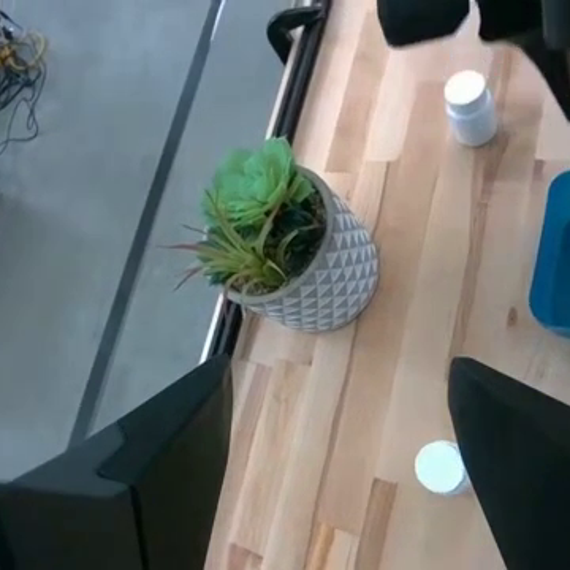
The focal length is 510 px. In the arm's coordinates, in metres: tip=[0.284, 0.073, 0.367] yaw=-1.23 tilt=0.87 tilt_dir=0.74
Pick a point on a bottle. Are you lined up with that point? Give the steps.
Bottle: pixel (469, 95)
Going straight down, the gripper lands at: (502, 488)
Error right in the picture ~ 0.032 m (measured parallel to the ground, though from here the point appears left of the landing spot)
Error up in the picture ~ 0.323 m
Picture right, in the arm's axes = (cos(yaw), sin(yaw)) = (cos(-1.23), sin(-1.23)) = (0.334, -0.942)
Picture up, in the arm's axes = (-sin(yaw), cos(yaw)) = (0.942, 0.334)
Move = error right * picture right + error up * picture up = 0.032 * (0.334, -0.942) + 0.323 * (0.942, 0.334) = (0.315, 0.078) m
New position = tip + move = (0.284, 0.073) + (0.315, 0.078) = (0.599, 0.151) m
Distance to move = sqrt(0.315**2 + 0.078**2) = 0.325 m
Lined up (within 0.02 m)? 0.325 >= 0.02, so no
